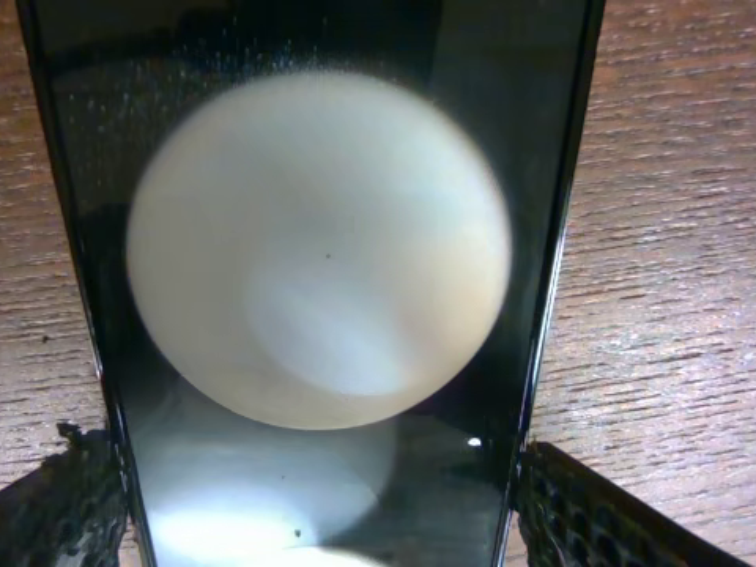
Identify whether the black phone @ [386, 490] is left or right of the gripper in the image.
right
